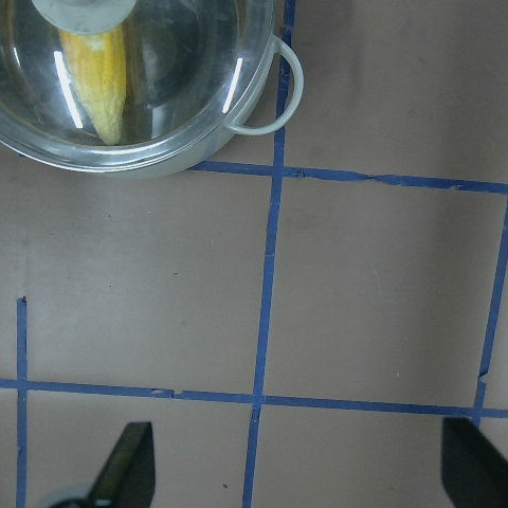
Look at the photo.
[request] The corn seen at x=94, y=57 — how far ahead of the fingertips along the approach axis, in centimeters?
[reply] 22.5
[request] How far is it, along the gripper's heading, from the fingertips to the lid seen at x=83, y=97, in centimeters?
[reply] 23.4
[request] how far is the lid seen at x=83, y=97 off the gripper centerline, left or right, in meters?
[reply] 0.149 to the left
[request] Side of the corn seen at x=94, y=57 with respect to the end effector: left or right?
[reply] left
